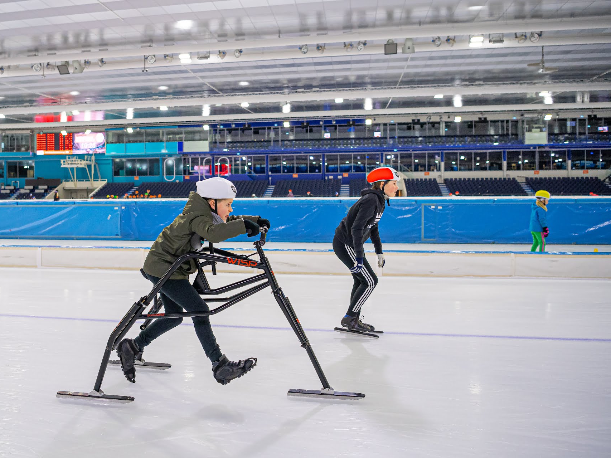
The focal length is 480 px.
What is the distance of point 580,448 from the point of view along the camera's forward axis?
7.96ft

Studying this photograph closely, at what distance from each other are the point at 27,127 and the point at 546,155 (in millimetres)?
36994

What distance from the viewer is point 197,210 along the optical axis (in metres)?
2.90

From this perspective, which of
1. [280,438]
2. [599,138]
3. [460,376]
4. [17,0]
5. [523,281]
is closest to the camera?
[280,438]

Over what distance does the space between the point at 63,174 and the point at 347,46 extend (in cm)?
3412

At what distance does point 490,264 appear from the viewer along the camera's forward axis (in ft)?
27.7

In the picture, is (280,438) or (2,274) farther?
(2,274)

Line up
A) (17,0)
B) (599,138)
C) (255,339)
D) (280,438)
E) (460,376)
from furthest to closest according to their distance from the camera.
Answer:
(599,138) > (17,0) > (255,339) > (460,376) > (280,438)

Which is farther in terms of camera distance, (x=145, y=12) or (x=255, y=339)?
(x=145, y=12)

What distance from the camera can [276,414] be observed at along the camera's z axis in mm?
2850

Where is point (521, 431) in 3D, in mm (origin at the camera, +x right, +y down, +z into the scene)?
(1174, 1102, 2621)

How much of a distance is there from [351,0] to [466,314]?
29.8 feet

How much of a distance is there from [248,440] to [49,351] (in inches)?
97.5

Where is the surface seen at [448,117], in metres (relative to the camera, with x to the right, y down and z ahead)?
(9.83, -7.68, 33.02)

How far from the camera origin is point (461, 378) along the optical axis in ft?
11.4

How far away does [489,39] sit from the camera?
47.4 ft

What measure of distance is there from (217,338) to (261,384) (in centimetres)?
132

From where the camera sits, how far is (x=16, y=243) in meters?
12.8

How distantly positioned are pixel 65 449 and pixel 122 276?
6510 millimetres

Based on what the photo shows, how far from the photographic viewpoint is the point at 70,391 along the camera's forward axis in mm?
3115

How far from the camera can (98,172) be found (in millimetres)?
37820

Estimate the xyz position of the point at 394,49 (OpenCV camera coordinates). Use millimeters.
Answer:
(2549, -5162, 13791)

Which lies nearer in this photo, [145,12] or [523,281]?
[523,281]
